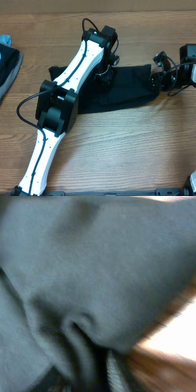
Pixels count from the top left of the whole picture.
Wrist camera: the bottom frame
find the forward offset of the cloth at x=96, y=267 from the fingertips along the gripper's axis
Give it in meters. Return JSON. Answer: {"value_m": 0.035}
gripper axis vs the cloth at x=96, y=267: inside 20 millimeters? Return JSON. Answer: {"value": false}
